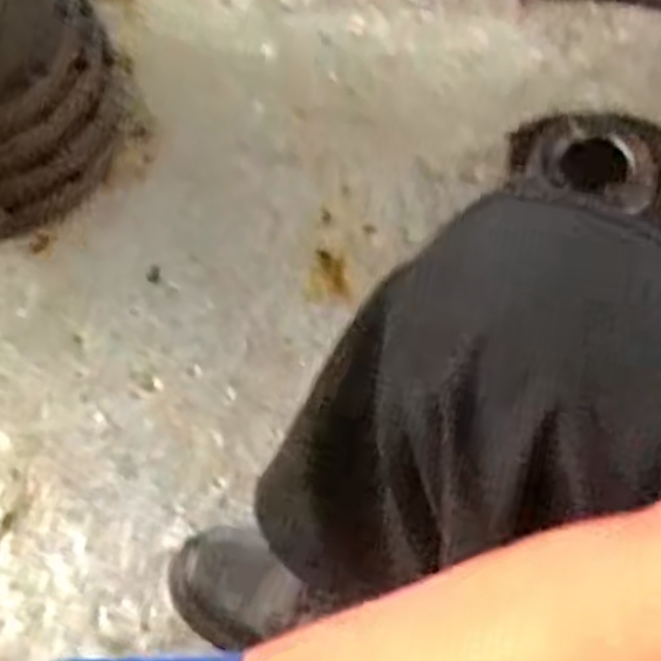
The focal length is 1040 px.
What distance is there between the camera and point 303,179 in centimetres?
112.6

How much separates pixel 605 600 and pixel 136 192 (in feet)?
2.761

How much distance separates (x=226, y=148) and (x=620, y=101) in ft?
1.589

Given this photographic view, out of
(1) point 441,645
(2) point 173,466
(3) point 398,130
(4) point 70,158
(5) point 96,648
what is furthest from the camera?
(3) point 398,130

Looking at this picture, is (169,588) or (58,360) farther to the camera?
(58,360)

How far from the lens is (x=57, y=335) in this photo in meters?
1.003

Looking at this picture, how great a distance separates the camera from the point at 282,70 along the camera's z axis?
3.754 ft

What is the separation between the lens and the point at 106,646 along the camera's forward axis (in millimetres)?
848

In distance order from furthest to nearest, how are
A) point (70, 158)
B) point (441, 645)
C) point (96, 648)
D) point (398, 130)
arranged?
point (398, 130) → point (70, 158) → point (96, 648) → point (441, 645)

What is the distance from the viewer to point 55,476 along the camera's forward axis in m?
0.920

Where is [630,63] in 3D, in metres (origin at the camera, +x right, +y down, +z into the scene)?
(0.345, -0.306, 1.199)

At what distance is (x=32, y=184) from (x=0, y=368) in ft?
0.598

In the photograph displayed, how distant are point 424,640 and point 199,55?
0.956m

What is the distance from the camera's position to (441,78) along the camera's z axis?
117.0 cm

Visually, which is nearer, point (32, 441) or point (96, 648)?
point (96, 648)

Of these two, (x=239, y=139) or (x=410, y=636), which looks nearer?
(x=410, y=636)

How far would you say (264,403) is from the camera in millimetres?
981

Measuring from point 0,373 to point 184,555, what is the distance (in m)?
0.269

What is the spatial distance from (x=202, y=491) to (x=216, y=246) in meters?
0.272

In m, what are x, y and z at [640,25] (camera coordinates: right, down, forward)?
(0.359, -0.352, 1.207)

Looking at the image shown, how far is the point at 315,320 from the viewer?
1049 mm

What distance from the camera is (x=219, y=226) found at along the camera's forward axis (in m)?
1.090

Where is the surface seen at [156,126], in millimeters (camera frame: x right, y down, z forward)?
(-184, -215, 1119)
